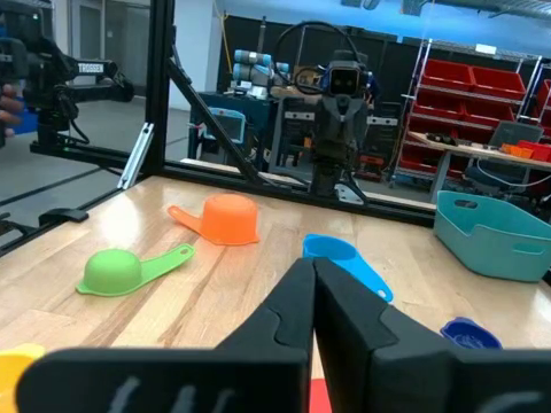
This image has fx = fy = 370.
In terms of distance to the camera, between the spot at (416, 100) and the spot at (196, 281) the larger belongs to the spot at (416, 100).
In this image, the depth of the spot at (459, 221) is roughly 688 millimetres.
In this image, the depth of the spot at (342, 299) is roughly 76 millimetres.
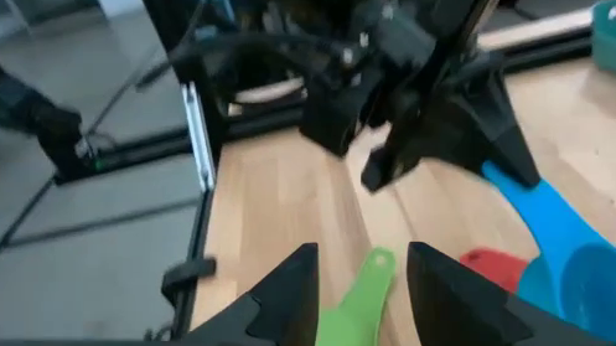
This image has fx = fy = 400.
In terms of distance to the camera, between the spot at (185, 196) and the spot at (353, 218) the larger belongs to the spot at (185, 196).
In this image, the depth of the spot at (10, 5) is roughly 4910 millimetres.
In this image, the depth of the spot at (61, 73) is roughly 4448 millimetres.
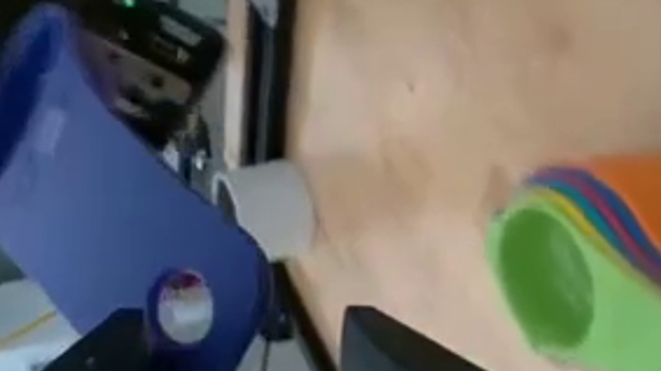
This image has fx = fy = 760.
In terms of distance to the camera, between the spot at (559, 99) and the spot at (316, 318) the larger belongs to the spot at (316, 318).
In this image, the depth of the spot at (71, 159) is roughly 148 millimetres.
In this image, the depth of the spot at (152, 176) is roughly 133 millimetres.
